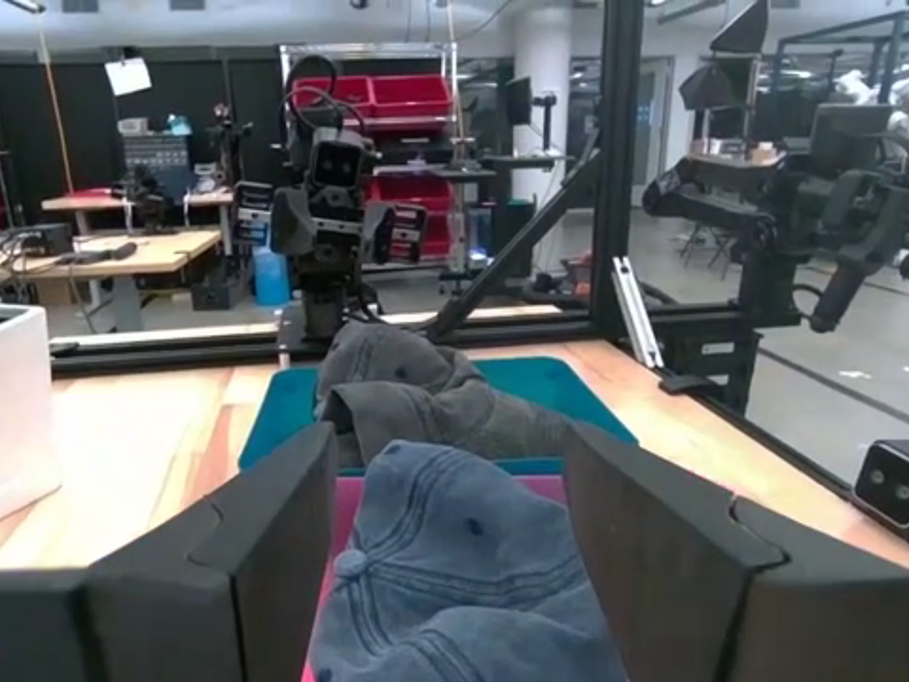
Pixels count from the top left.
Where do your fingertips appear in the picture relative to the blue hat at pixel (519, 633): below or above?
Above
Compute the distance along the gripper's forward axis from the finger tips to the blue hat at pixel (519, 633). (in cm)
7.9 centimetres
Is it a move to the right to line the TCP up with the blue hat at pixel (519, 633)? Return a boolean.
True
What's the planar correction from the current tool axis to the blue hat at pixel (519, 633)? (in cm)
Right 3.5 centimetres, down 12.1 centimetres
